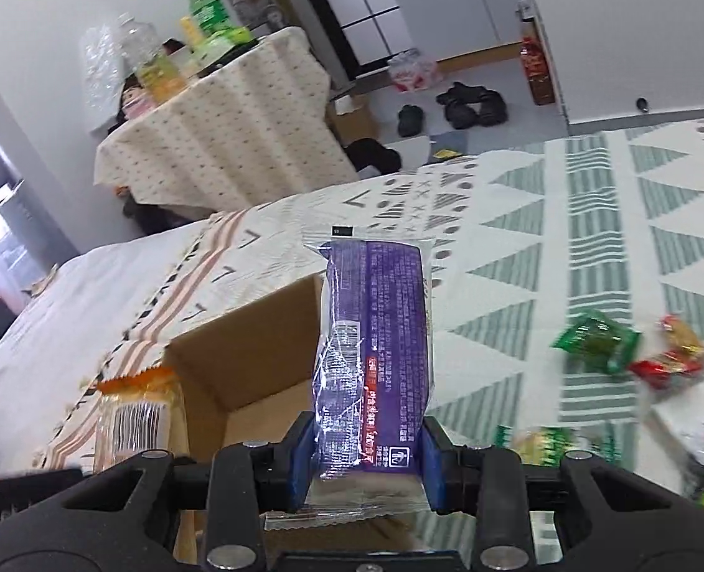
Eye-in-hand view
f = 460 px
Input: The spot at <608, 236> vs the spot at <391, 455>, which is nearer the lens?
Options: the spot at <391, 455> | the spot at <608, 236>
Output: the spot at <391, 455>
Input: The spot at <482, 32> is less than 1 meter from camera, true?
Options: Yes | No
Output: No
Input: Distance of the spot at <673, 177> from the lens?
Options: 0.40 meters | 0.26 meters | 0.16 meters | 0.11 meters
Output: 0.40 meters
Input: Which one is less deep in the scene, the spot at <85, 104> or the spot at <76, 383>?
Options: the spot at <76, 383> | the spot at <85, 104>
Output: the spot at <76, 383>
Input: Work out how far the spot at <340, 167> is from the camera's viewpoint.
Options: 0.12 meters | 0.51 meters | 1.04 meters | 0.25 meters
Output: 1.04 meters
